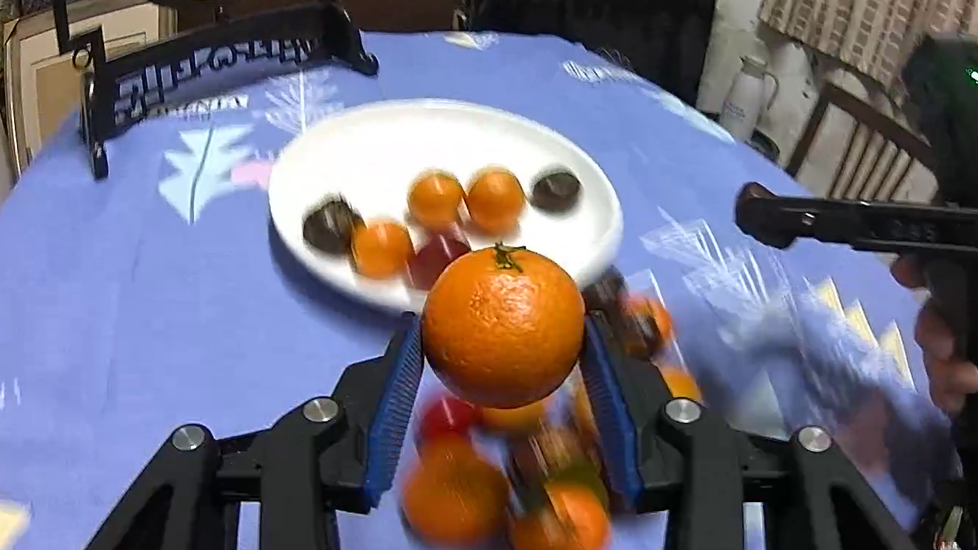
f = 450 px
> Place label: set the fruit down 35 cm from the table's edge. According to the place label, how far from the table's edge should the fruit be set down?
The fruit should be set down 35 cm from the table's edge.
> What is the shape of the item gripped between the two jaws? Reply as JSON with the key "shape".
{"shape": "round"}
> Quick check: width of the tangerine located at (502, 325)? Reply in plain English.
Somewhere near 0.040 meters.
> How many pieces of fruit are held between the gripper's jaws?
Just one
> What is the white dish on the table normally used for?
Serving or holding food
